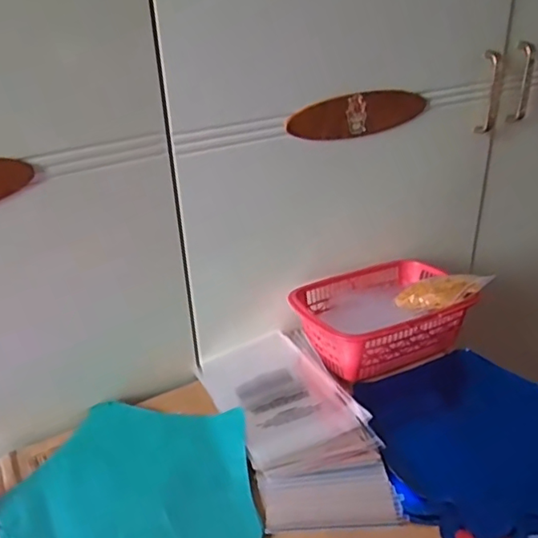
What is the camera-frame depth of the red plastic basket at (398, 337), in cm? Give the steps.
Edges: (314, 349), (477, 295)
Physical size parallel to the image plane ≈ 21.4 cm
Apparent size = √((477 − 314)² + (349 − 295)²) = 172 px
Focal length ≈ 570 px
Distance from the camera = focal length × physical size ÷ apparent size = 570 × 21.4 ÷ 172 = 70.9 cm
